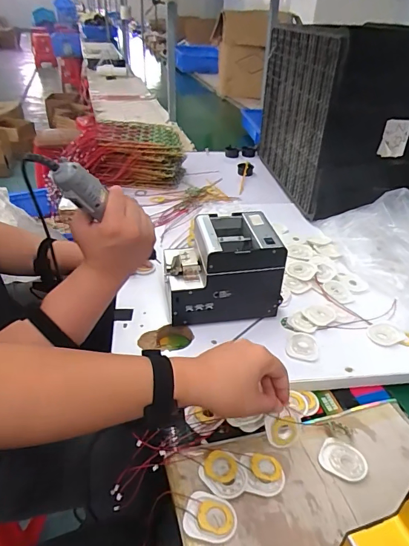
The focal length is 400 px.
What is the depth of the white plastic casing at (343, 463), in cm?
51.2
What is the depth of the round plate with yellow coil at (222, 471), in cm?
48.2
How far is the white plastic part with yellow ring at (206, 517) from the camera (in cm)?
44.2
